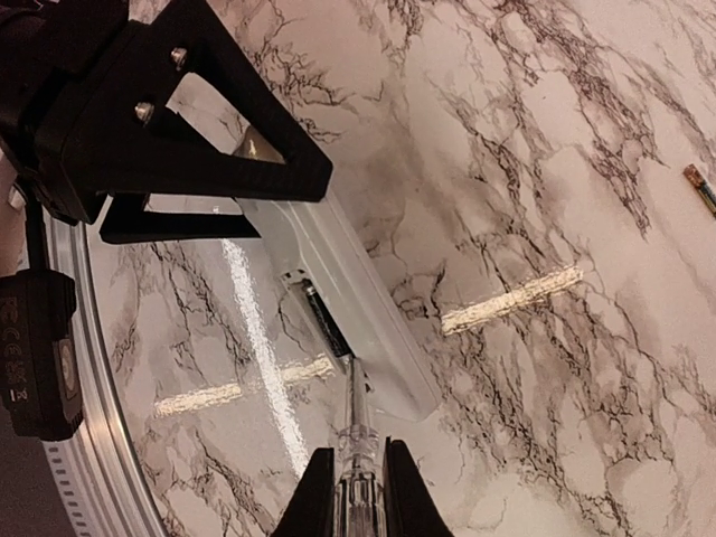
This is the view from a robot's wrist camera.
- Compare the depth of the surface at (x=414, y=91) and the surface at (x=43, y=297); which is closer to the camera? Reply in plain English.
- The surface at (x=43, y=297) is in front.
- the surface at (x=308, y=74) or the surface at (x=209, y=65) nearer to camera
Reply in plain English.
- The surface at (x=209, y=65) is closer to the camera.
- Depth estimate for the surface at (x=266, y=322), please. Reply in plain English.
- Around 230 mm.
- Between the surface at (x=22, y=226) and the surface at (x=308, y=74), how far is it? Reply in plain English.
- roughly 208 mm
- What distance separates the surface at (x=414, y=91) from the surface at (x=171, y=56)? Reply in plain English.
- My estimate is 178 mm.
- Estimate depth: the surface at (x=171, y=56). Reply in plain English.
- 90 mm from the camera.
